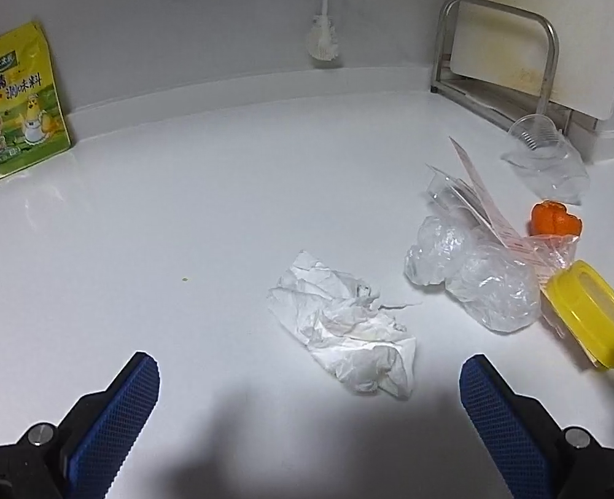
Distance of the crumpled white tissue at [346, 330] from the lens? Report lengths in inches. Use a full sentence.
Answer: The crumpled white tissue at [346, 330] has a depth from the camera of 6.7 in.
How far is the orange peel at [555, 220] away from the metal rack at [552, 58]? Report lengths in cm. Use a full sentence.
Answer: The straight-line distance between the orange peel at [555, 220] and the metal rack at [552, 58] is 24.0 cm.
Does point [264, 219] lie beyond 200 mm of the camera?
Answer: Yes
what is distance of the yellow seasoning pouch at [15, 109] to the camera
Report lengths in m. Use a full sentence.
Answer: From the lens, the yellow seasoning pouch at [15, 109] is about 0.332 m away.
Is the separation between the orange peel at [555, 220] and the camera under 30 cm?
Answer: Yes
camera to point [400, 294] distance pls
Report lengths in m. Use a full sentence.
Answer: From where the picture was taken, point [400, 294] is about 0.223 m away.
